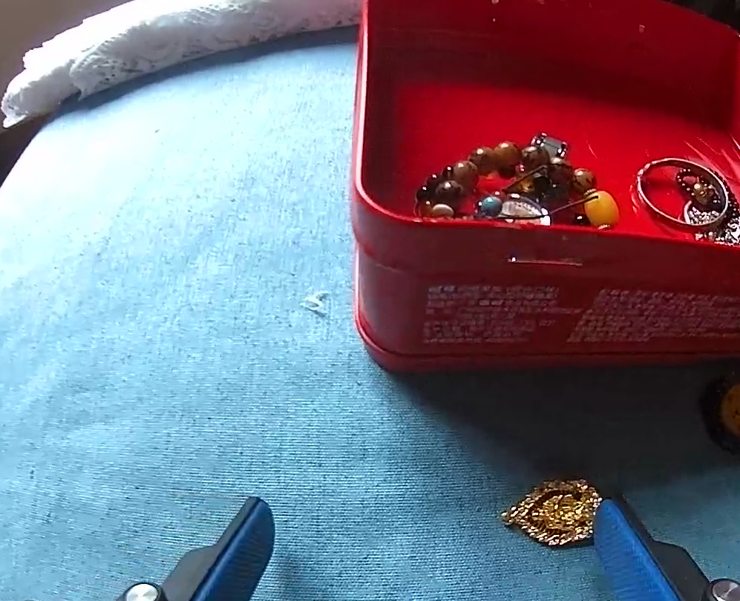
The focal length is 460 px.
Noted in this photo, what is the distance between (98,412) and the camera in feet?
0.462

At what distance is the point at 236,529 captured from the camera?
9.2cm

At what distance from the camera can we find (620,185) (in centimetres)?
19.5

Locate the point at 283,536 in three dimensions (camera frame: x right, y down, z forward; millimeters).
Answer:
(-27, 67, 118)

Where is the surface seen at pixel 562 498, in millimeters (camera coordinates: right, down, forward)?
(57, 58, 117)

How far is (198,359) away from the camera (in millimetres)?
150

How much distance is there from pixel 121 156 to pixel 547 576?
274 mm

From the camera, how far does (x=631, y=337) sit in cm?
12.2

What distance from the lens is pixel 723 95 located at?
0.233 m

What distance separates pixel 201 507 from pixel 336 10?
30.0 centimetres

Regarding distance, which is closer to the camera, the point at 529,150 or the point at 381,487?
the point at 381,487

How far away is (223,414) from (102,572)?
70 millimetres

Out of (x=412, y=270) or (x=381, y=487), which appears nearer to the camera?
(x=412, y=270)

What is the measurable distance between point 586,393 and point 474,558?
6.6 centimetres

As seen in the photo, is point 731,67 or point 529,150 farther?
point 731,67

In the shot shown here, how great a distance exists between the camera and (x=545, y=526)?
11.3 cm

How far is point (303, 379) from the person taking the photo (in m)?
0.144
